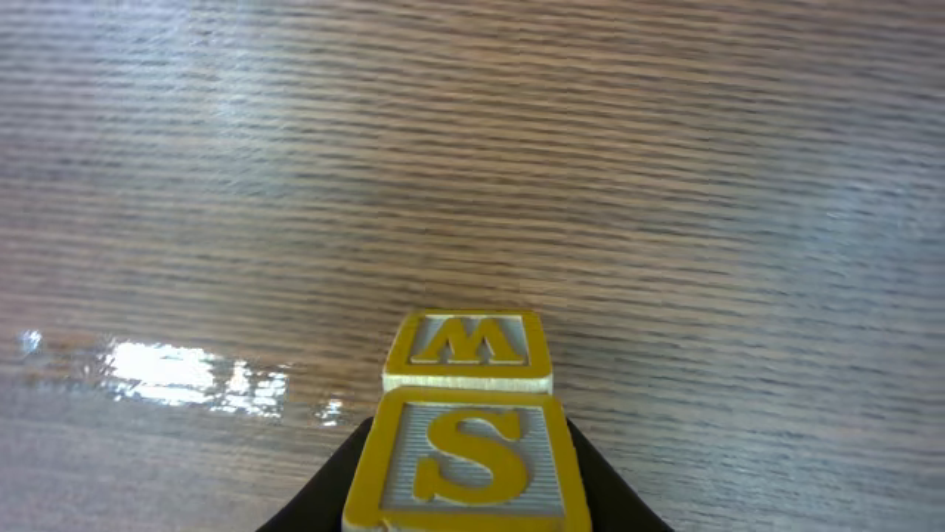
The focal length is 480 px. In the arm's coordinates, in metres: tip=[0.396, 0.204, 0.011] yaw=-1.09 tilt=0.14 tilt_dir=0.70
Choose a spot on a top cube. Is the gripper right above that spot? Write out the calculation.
Top cube: pixel (474, 349)
Spot straight below the gripper: (470, 381)
Error right in the picture ≈ 0.002 m
Error up in the picture ≈ 0.018 m
Picture right, in the arm's axes = (cos(yaw), sin(yaw)) = (cos(-1.09), sin(-1.09)) = (0.462, -0.887)
Picture up, in the arm's axes = (-sin(yaw), cos(yaw)) = (0.887, 0.462)
Move = error right × picture right + error up × picture up = 0.002 × (0.462, -0.887) + 0.018 × (0.887, 0.462) = (0.017, 0.007) m
New position = tip + move = (0.396, 0.204) + (0.017, 0.007) = (0.413, 0.211) m
Distance to move = √(0.017² + 0.007²) = 0.018 m
Lined up (within 0.02 m)? 0.018 < 0.02, so yes
